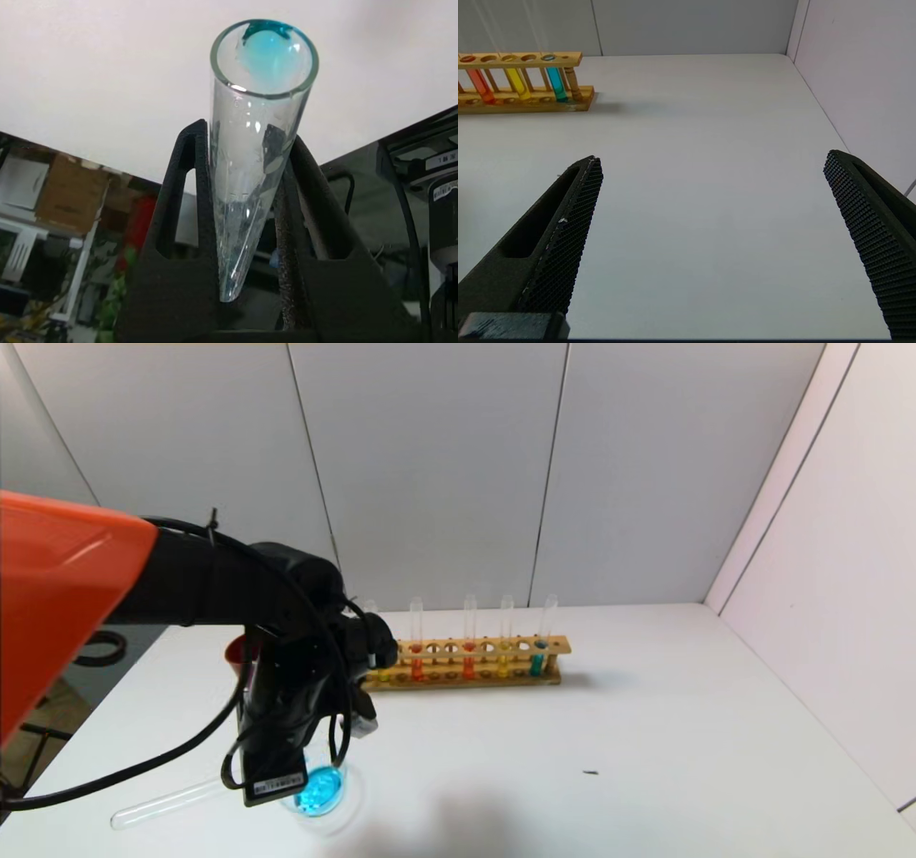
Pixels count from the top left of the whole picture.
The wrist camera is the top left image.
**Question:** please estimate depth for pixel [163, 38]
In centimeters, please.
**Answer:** 26 centimeters

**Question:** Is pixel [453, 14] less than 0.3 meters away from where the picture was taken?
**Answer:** yes

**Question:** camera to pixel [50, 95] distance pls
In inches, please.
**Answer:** 14 inches

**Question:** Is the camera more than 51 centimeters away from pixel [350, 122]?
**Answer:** no

